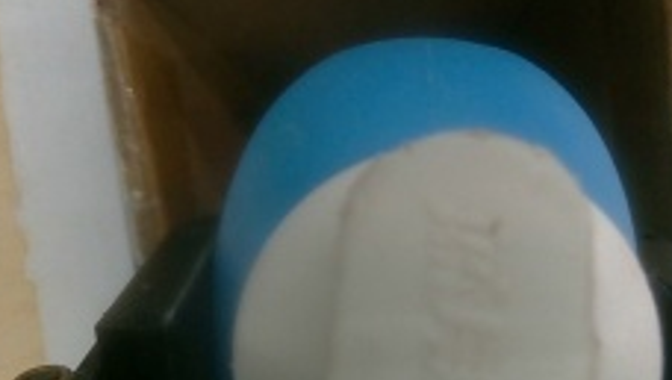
Prompt: What distance is pixel 358,19 from the camera at?
A) 166 millimeters
B) 103 millimeters
Response: A)

Prompt: If I'm looking through this camera, how far away is the white cap seen at 437,357?
A) 43 millimeters
B) 30 millimeters
C) 63 millimeters
D) 92 millimeters
Response: C)

Prompt: depth of the box seen at 163,63
A) 63 millimeters
B) 132 millimeters
C) 30 millimeters
D) 14 millimeters
Response: B)

